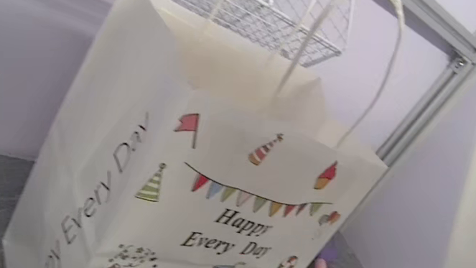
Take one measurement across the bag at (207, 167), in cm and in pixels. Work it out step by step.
Actual span ≈ 24.6 cm
Opposite edges: (67, 94), (333, 232)
Apparent span = sqrt((333 - 67)^2 + (232 - 94)^2) = 300 px
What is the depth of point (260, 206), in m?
0.372
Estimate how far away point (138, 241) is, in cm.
33.4
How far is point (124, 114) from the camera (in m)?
0.335
